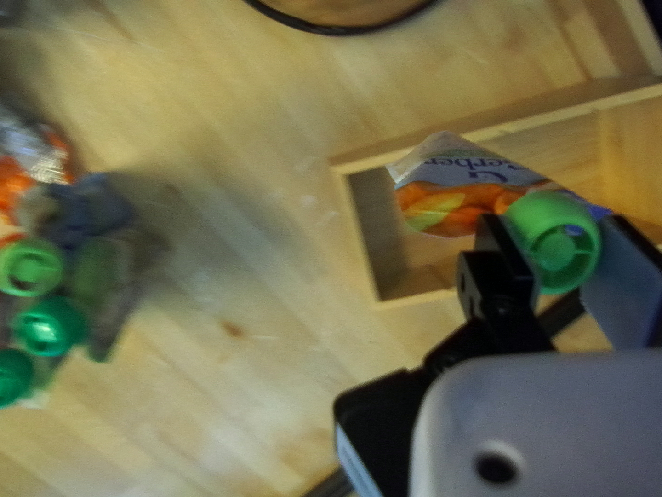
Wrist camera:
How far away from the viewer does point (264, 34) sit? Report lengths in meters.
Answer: 0.381
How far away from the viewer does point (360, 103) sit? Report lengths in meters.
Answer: 0.404
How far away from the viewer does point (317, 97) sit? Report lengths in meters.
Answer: 0.399
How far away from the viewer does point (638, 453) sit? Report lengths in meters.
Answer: 0.067
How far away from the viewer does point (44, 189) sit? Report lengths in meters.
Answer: 0.306
